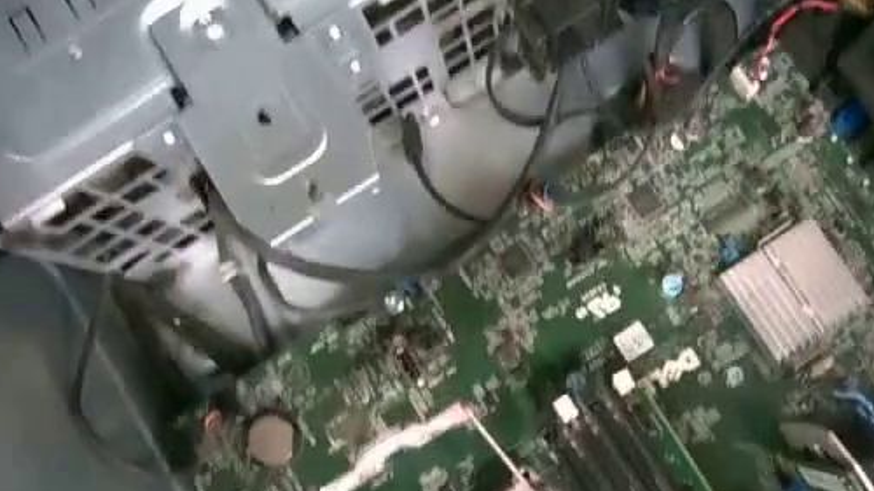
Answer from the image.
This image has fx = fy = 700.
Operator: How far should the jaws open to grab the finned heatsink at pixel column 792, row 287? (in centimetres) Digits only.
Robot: 4.4
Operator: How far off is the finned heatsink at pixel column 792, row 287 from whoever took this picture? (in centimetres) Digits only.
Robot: 27.2
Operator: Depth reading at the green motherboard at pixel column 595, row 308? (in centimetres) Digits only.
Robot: 28.3
